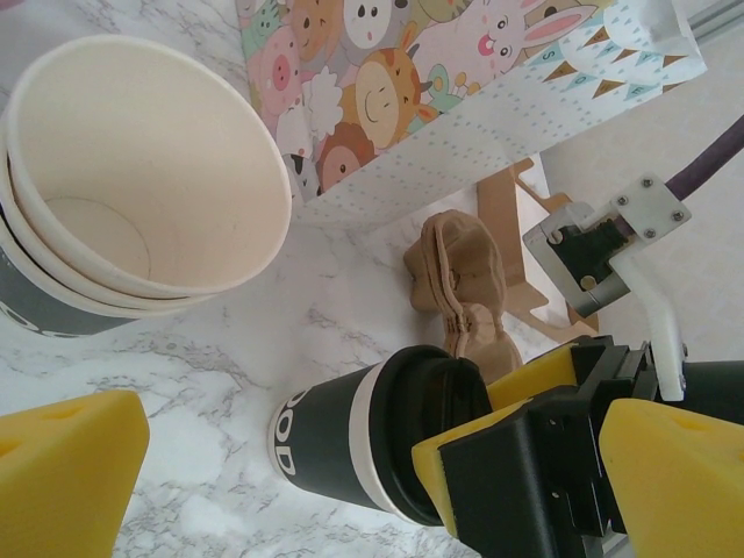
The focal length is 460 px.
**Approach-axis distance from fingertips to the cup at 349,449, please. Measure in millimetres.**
84 mm

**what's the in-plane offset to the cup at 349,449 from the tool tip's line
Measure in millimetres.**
13 mm left and 111 mm down

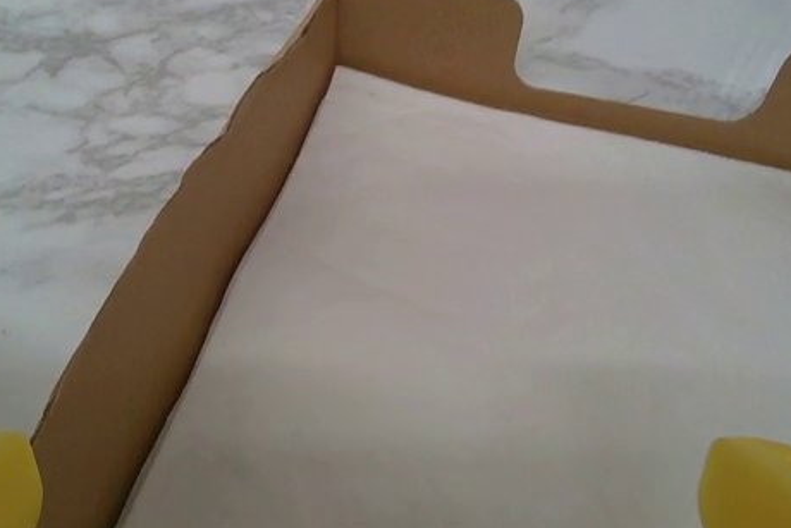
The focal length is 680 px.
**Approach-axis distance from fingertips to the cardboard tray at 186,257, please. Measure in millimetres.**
74 mm

